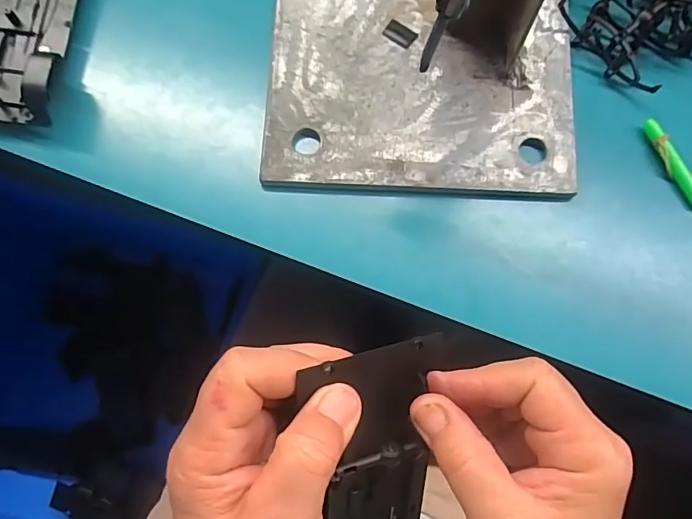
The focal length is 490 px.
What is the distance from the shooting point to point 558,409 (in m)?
0.19

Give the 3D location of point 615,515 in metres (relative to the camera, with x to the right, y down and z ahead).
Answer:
(0.108, 0.102, 0.182)

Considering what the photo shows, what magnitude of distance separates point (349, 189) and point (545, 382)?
17.0 centimetres

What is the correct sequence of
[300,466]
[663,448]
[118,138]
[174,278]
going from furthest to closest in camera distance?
[174,278] > [663,448] > [118,138] > [300,466]

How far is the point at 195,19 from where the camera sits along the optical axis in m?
0.36

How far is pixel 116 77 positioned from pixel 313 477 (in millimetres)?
292

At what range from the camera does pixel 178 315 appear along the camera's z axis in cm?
105.5

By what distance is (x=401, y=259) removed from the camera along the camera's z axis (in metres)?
0.30

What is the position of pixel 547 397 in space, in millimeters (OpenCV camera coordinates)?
(83, 57, 193)

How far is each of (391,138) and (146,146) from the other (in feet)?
0.51

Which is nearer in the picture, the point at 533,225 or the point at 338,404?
the point at 338,404

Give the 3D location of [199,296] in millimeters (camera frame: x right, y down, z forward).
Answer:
(-305, 82, 1056)

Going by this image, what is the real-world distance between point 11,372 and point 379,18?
3.117ft

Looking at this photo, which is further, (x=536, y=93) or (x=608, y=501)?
(x=536, y=93)

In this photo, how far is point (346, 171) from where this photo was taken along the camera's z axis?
312 millimetres

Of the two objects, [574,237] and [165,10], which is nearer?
[574,237]

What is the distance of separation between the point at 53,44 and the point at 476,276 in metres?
0.30

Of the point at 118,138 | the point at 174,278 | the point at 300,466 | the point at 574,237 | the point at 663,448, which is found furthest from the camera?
the point at 174,278

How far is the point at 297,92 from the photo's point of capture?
12.95 inches

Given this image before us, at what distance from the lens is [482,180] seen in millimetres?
308

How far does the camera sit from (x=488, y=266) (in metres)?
0.30

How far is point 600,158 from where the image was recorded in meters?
0.31

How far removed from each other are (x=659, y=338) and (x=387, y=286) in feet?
0.54
